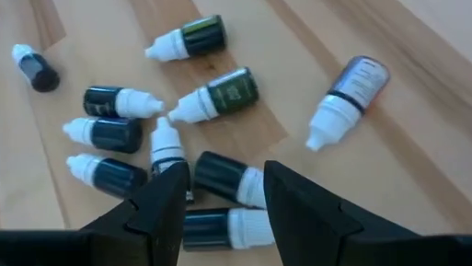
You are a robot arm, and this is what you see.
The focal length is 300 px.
To stretch a string straight from the camera to one object, which needs the longer string, the white cap seen at column 249, row 227 or the small dark bottle seen at column 41, row 75?
Answer: the small dark bottle
If some code reports x(the white cap seen at column 249, row 227) < x(the small dropper bottle seen at column 107, row 173) for this photo, which way across the image, left or right, does its x-axis run?
Answer: left
If the image were rotated by four quarter turns, would the small dropper bottle seen at column 107, row 173 sit on the right or left?
Answer: left
To make more packing room between the gripper and the small dark bottle seen at column 41, row 75, which direction should the small dark bottle seen at column 41, row 75 be pushed, as seen from the camera, right or left?
Answer: left
Assuming identical actual sizes, which would cover fewer pixels: the white cap seen at column 249, row 227 or the small dark bottle seen at column 41, row 75?
Answer: the small dark bottle
In a left-to-right mirrored copy of this picture, which half holds the small dark bottle seen at column 41, row 75: left or right?
Answer: right
